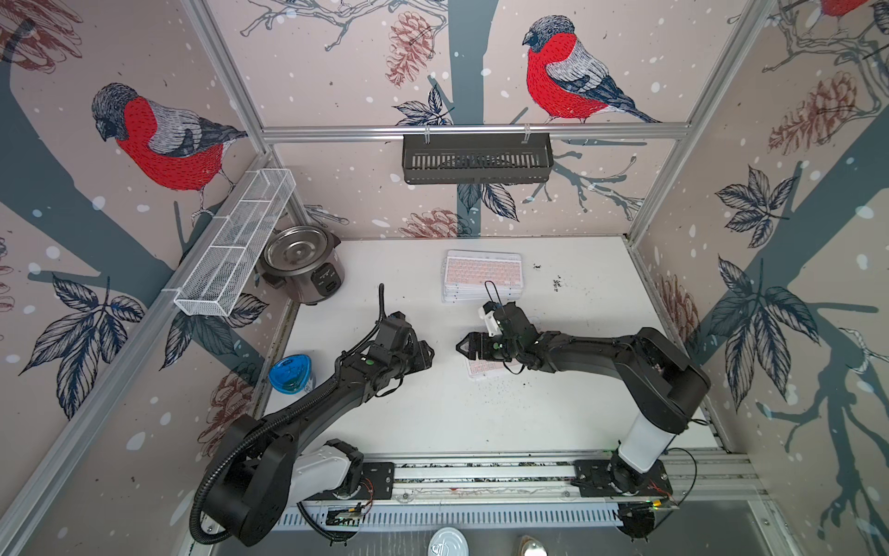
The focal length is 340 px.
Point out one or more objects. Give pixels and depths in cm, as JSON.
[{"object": "black hanging basket", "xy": [427, 159], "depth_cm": 95.7}, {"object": "white wire mesh shelf", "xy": [228, 253], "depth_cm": 77.3}, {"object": "silver rice cooker", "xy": [303, 260], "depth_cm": 100.6}]
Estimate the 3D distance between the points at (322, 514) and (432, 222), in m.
0.883
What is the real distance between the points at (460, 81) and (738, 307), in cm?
87.2
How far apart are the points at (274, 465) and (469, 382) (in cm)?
55.7
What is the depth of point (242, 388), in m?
0.887
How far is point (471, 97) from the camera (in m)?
0.914
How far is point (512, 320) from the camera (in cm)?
71.7
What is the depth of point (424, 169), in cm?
94.1
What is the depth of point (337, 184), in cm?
110.1
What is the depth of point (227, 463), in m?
0.392
